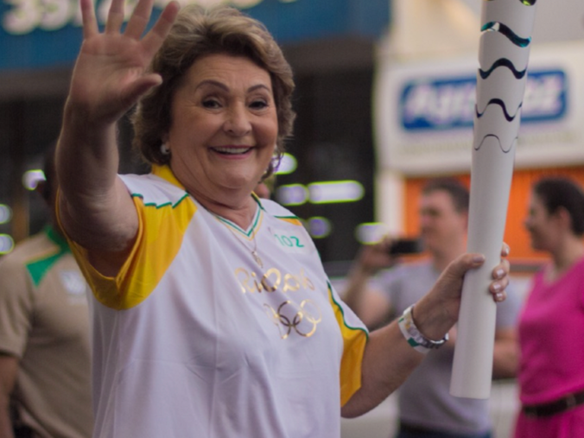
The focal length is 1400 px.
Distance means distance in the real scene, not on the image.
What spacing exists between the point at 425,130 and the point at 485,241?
41.1 feet

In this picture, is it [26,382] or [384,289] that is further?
[384,289]

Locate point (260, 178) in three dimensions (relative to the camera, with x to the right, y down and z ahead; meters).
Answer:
(-0.06, -0.08, 2.72)

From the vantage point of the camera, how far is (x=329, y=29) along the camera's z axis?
14.6m

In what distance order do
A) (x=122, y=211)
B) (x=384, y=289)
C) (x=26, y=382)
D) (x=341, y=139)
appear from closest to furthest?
(x=122, y=211) < (x=26, y=382) < (x=384, y=289) < (x=341, y=139)

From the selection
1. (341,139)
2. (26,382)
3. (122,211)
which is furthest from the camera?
(341,139)

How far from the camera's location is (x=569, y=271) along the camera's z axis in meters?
5.60

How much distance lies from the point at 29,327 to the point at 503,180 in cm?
206

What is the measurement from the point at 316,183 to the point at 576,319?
11.0m

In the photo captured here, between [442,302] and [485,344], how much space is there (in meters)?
0.20

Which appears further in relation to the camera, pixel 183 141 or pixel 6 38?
pixel 6 38

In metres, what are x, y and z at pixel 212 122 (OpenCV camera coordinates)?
(-0.15, -0.18, 2.59)

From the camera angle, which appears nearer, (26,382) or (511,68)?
(511,68)

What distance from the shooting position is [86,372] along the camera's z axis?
4223mm

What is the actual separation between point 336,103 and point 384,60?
103cm

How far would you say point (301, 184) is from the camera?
1642 cm

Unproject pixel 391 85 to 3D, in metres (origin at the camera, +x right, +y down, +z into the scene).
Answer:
(1.08, -1.45, 15.21)

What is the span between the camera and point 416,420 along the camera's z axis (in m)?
5.77

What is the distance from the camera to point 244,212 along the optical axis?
2.69 metres

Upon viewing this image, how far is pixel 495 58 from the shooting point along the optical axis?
99.8 inches

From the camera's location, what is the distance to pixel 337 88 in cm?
1596

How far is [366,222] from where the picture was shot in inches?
629

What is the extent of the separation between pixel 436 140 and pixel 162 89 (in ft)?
41.1
